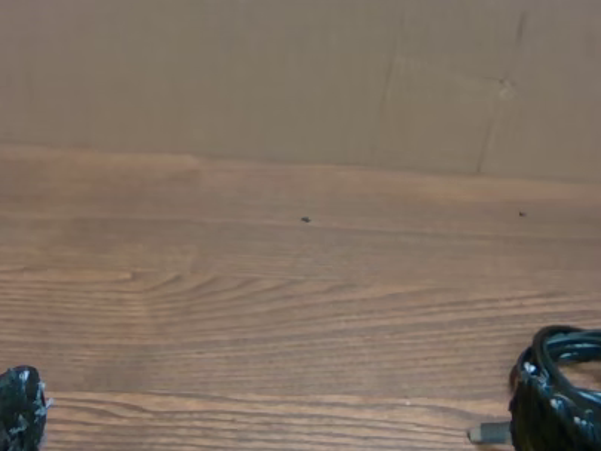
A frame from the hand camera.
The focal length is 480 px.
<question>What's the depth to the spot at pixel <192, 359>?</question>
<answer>Around 318 millimetres.</answer>
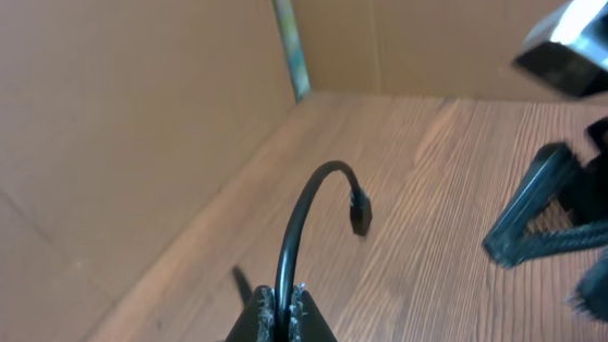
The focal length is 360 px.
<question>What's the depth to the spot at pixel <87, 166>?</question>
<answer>Around 536 millimetres.</answer>
